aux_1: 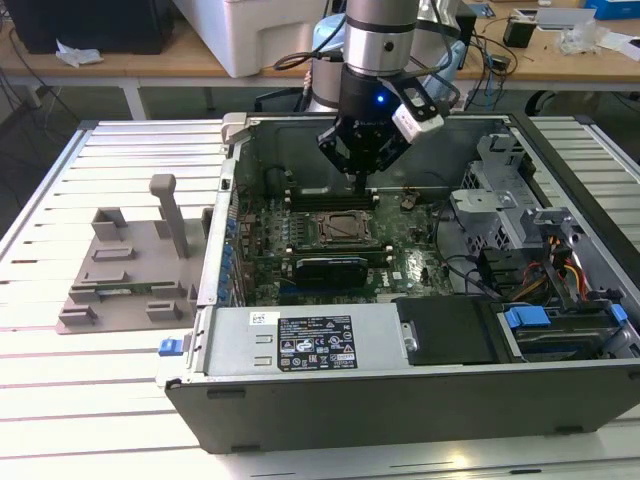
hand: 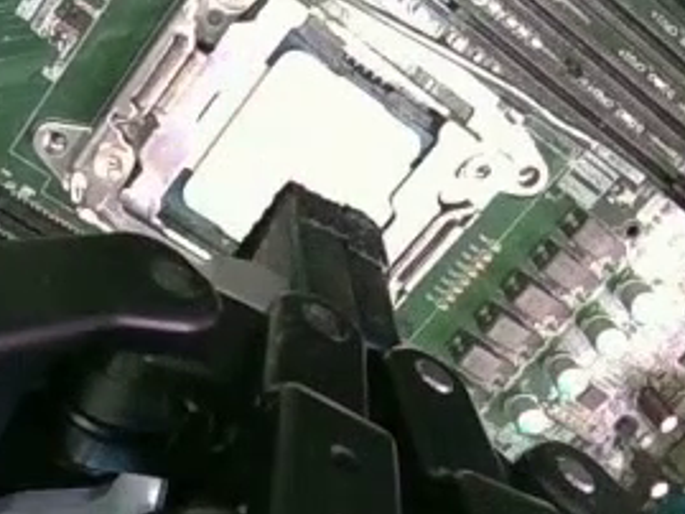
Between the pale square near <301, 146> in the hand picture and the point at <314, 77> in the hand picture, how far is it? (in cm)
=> 1.6cm
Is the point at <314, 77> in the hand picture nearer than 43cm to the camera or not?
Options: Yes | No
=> Yes
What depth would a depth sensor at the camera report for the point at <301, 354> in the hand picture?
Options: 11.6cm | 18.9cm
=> 11.6cm
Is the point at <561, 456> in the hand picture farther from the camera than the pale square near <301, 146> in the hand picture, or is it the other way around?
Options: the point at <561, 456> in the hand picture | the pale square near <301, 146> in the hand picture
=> the pale square near <301, 146> in the hand picture
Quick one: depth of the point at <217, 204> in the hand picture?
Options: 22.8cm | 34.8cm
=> 22.8cm
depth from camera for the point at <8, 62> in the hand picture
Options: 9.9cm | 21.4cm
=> 21.4cm
